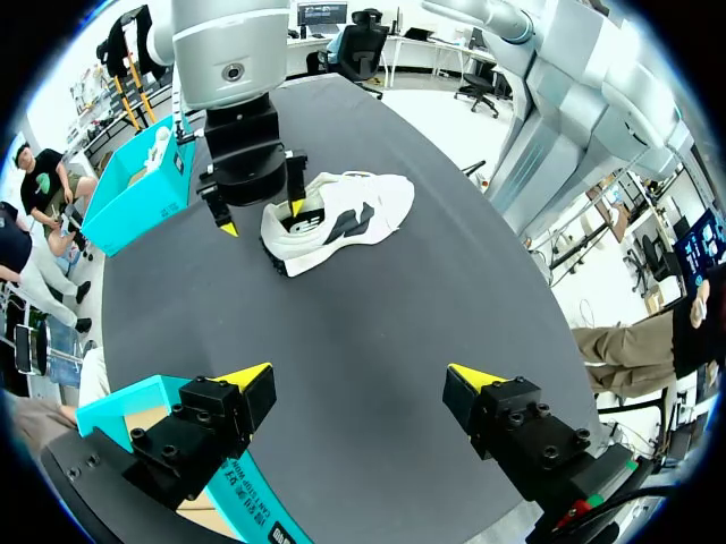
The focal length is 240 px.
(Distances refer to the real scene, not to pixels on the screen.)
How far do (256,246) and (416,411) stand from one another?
1.268ft

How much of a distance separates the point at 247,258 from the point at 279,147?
256 mm

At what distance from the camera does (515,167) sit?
0.60 m

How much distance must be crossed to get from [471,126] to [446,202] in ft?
7.81

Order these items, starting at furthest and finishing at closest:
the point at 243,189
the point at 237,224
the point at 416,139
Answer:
the point at 416,139
the point at 237,224
the point at 243,189

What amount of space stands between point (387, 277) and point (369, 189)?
0.15 metres

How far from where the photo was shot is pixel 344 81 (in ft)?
2.51

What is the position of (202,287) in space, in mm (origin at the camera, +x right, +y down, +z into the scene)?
(-287, 17, 365)

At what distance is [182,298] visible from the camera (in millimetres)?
353

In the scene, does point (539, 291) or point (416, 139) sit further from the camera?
point (416, 139)

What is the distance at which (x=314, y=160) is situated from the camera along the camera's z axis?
510 mm

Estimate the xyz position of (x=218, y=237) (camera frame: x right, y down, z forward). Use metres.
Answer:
(-0.282, -0.080, 0.409)

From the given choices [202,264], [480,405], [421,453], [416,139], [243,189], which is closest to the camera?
[480,405]

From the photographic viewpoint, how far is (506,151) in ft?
2.20

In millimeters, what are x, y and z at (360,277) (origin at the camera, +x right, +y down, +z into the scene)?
(-2, -1, 394)

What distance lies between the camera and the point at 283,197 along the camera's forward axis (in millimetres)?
456

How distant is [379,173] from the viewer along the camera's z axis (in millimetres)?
501

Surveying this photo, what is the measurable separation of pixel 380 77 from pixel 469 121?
140.4 centimetres

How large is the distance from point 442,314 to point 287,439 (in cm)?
31.4

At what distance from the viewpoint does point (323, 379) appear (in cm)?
32.4

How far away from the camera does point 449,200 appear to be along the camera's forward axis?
0.48 m

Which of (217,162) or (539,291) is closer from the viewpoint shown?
(217,162)

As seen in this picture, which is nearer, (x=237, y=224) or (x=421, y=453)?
(x=421, y=453)
